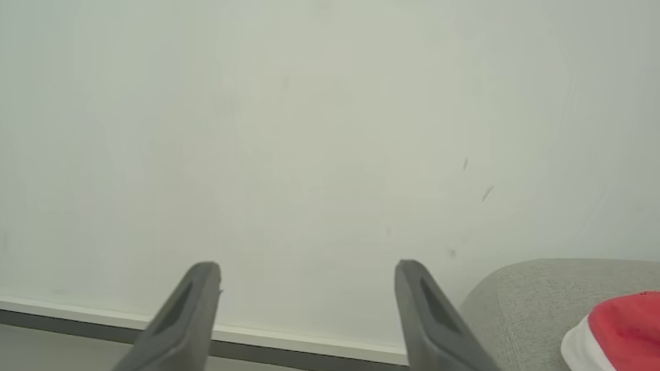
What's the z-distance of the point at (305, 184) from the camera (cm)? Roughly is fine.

around 62 cm

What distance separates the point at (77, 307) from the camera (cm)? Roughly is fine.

around 78 cm

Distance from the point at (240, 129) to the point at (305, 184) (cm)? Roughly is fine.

around 11 cm

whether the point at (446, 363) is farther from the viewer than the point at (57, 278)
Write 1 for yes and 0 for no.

0

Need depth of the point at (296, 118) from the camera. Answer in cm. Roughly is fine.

around 59 cm

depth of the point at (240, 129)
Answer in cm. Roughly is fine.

around 61 cm

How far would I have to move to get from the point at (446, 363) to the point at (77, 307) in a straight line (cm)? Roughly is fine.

around 87 cm

